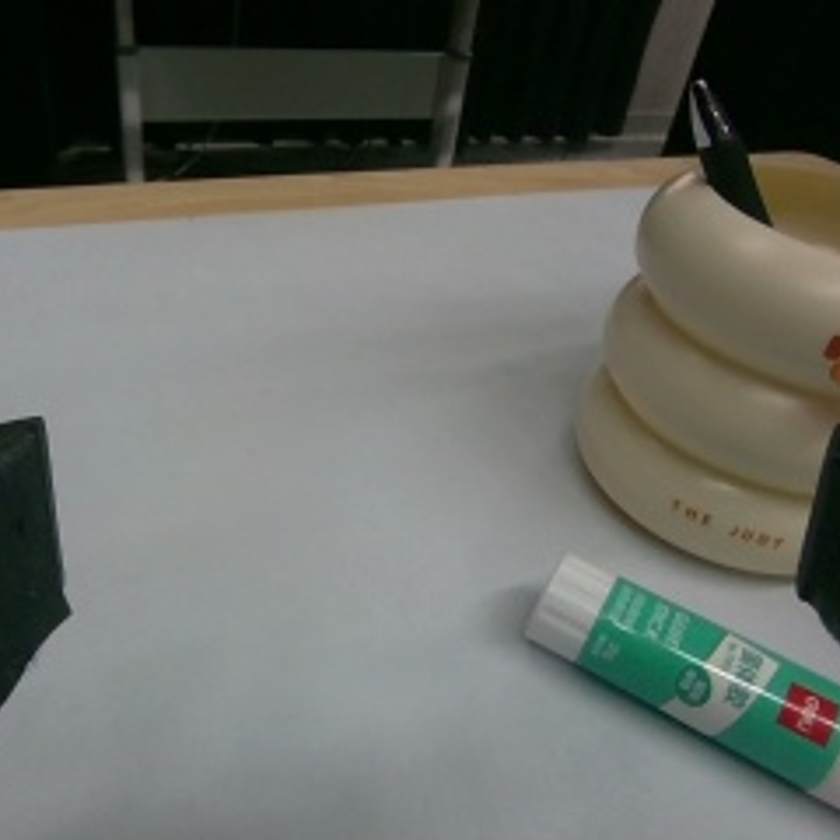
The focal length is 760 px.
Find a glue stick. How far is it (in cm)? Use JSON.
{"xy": [824, 733], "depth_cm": 16.7}
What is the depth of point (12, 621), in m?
0.074
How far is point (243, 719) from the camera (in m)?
0.177
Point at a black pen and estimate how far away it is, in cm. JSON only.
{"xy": [719, 148], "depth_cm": 20.3}
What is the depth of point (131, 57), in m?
1.508
